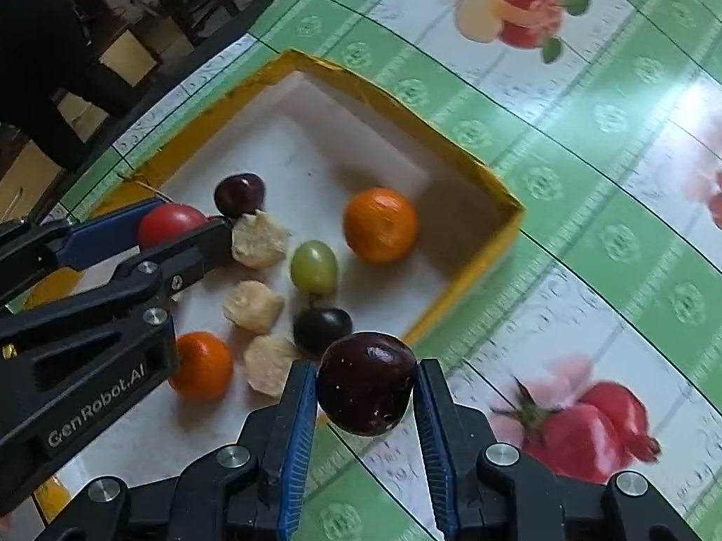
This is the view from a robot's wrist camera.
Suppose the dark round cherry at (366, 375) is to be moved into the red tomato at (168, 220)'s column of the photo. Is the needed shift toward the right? no
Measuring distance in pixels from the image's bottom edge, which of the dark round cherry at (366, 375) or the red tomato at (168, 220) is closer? the dark round cherry
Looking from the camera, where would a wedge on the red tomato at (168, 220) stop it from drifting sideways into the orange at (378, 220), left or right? right
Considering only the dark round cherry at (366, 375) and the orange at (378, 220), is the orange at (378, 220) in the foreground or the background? the background
